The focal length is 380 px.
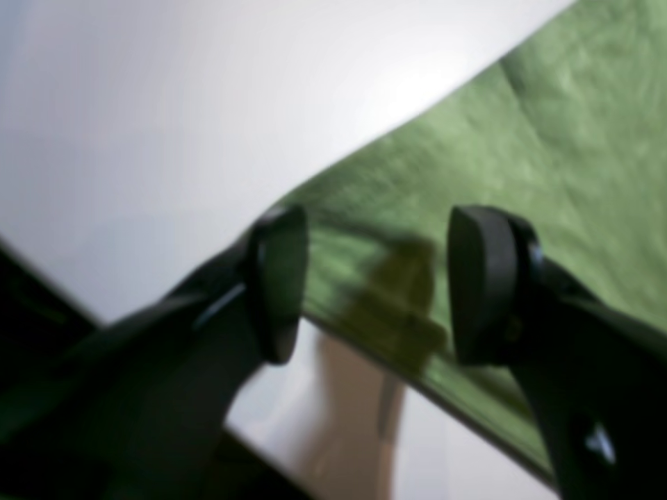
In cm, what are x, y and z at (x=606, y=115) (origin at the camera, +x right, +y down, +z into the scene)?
(11.9, -5.9, 15.1)

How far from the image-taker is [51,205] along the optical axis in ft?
0.360

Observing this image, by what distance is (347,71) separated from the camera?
0.126m

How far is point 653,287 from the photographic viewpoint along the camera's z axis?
0.503 feet

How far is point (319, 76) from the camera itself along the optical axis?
12.4 centimetres

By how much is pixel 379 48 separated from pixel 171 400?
121 millimetres

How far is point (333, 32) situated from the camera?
12.5 centimetres

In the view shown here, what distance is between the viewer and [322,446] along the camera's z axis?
0.123m

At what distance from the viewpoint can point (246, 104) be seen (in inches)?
4.70

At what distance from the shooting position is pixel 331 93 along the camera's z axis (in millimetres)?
125

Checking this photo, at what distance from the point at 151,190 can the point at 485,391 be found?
12.9 centimetres

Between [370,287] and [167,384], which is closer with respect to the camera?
[167,384]

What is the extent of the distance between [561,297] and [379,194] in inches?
2.83

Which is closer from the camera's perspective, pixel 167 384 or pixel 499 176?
pixel 167 384

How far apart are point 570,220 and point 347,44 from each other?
0.110 metres

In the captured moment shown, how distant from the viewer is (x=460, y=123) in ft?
0.445

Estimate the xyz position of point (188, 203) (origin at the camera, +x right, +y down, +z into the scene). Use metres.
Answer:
(-0.041, -0.014, 0.116)

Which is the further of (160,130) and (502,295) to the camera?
(160,130)

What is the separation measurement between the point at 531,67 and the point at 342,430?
0.154 meters

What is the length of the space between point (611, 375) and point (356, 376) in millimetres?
82

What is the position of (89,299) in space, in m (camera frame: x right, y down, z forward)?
(-0.066, 0.014, 0.112)
